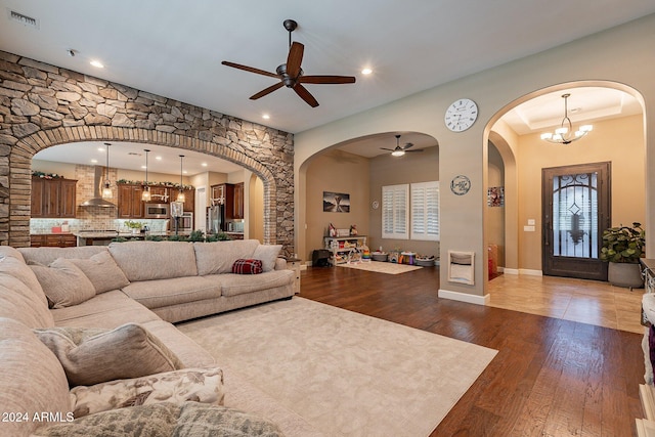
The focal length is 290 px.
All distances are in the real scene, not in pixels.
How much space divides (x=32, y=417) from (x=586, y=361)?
3490 millimetres

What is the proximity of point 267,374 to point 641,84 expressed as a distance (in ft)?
15.1

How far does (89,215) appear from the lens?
8.93 meters

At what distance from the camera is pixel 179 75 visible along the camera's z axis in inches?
168

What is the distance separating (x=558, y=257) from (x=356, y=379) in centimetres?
584

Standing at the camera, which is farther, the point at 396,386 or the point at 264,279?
the point at 264,279

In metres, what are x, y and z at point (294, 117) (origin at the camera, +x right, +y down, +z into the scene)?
(-0.67, -2.04, 5.91)

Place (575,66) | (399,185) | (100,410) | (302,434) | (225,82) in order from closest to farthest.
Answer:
(100,410)
(302,434)
(575,66)
(225,82)
(399,185)

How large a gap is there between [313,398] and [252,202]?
264 inches

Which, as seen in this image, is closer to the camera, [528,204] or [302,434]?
[302,434]

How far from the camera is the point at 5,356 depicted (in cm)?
64

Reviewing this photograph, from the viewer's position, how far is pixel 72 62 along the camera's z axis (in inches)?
155

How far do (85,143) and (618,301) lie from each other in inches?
416

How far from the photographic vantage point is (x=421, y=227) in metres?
8.16

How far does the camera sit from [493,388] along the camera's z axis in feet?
6.93

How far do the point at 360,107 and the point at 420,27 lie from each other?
7.44 feet

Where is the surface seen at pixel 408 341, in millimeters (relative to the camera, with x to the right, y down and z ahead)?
(803, 1213, 2891)

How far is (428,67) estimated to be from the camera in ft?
13.1

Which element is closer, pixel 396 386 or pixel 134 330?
pixel 134 330

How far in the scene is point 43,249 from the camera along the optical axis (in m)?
3.03

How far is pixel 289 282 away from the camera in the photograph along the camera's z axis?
4.28 m

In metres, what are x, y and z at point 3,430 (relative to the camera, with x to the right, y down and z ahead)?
(-0.52, 0.34, 0.47)

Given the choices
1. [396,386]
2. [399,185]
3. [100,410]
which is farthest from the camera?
[399,185]
